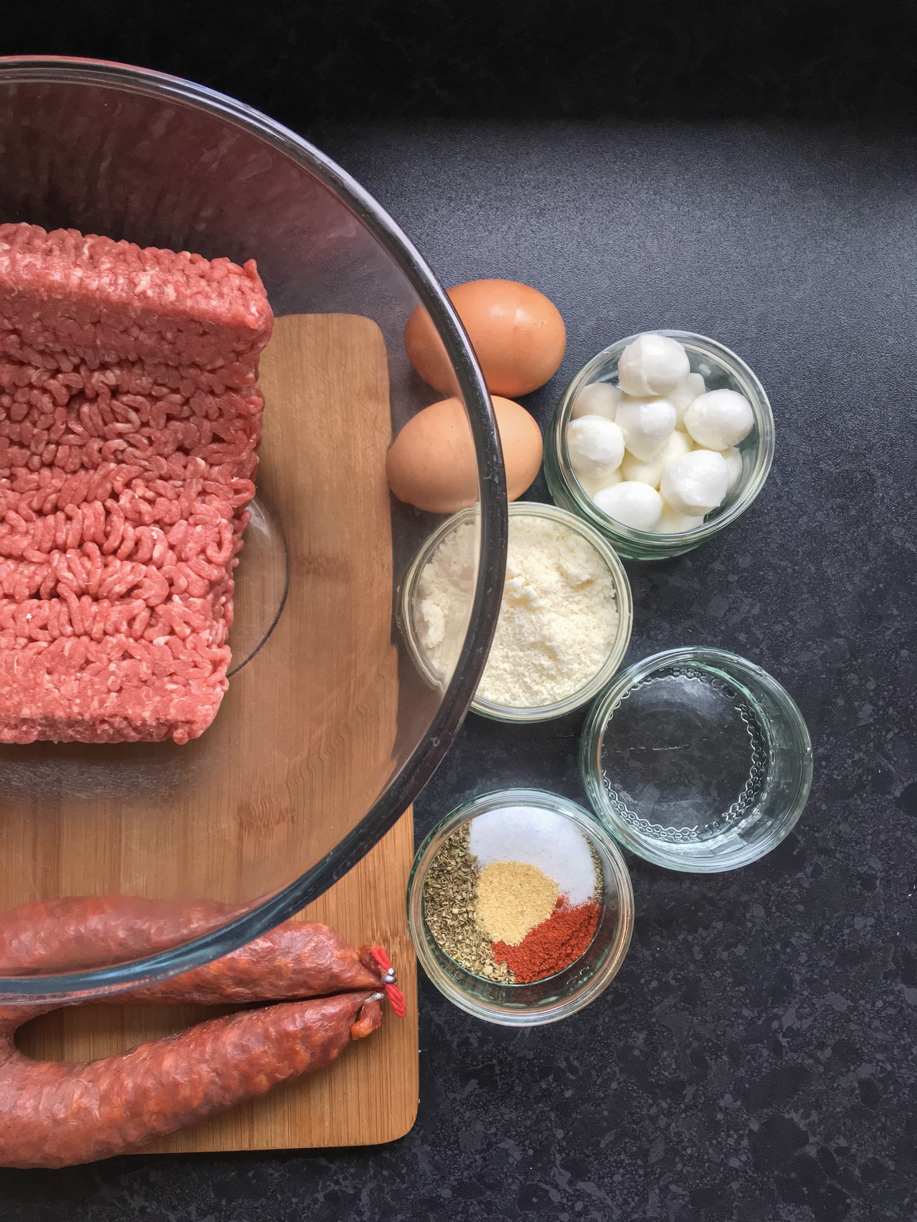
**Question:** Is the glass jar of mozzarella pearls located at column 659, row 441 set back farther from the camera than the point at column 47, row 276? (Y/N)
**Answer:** Y

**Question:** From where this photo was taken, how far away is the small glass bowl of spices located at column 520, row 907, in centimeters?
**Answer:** Its depth is about 45.6 cm.

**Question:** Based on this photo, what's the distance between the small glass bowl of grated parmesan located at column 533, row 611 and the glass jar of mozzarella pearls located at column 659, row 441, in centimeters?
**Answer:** Roughly 7.5 cm in a straight line.

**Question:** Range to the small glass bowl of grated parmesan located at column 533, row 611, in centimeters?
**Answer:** The depth is 43.8 cm.

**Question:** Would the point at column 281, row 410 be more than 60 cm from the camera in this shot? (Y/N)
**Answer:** N

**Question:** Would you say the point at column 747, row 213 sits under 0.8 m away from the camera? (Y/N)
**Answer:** Y

